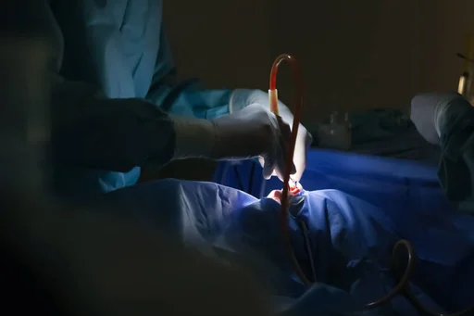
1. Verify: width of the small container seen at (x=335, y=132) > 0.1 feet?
yes
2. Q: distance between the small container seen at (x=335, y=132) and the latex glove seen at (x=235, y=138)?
1.6 feet
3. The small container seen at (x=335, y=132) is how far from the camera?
5.7 feet
